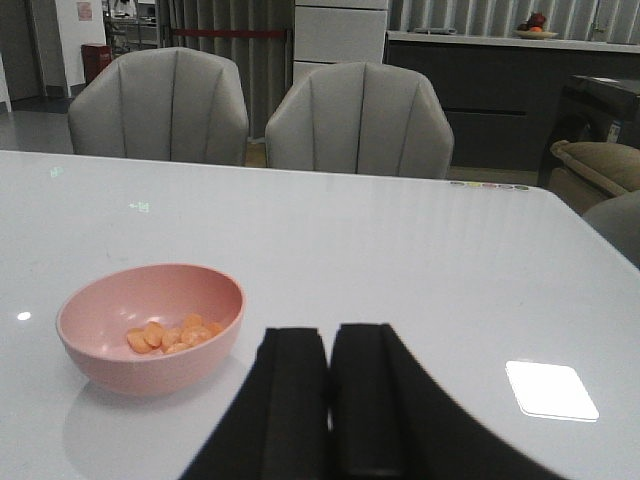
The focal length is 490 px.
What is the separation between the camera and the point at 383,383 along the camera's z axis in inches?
3.82

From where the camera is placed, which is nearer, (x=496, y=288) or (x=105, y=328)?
(x=105, y=328)

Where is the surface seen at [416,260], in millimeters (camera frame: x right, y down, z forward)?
(120, 39, 597)

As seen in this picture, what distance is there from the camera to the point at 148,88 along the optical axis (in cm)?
136.0

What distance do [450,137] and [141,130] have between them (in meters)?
0.830

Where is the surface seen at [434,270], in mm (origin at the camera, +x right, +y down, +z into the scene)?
(137, 49, 577)

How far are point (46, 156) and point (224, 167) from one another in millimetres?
333

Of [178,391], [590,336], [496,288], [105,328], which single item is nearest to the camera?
[178,391]

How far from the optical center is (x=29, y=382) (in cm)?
37.6

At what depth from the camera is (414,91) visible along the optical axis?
126.4 cm

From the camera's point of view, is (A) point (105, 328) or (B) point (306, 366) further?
(A) point (105, 328)

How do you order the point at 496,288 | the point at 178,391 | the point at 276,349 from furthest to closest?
the point at 496,288, the point at 178,391, the point at 276,349

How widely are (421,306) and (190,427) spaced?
25.8cm

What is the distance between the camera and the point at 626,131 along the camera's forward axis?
155.5 centimetres

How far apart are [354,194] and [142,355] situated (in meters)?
0.481

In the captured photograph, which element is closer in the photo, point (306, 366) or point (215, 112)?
point (306, 366)

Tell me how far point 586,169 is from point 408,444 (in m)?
1.557

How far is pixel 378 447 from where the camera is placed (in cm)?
8.2

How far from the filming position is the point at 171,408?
0.358 meters

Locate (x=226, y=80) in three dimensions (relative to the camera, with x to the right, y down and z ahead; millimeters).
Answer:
(-243, -395, 1321)

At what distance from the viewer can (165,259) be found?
57.1 cm

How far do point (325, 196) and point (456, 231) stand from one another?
21.6 centimetres

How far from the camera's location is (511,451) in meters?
0.072
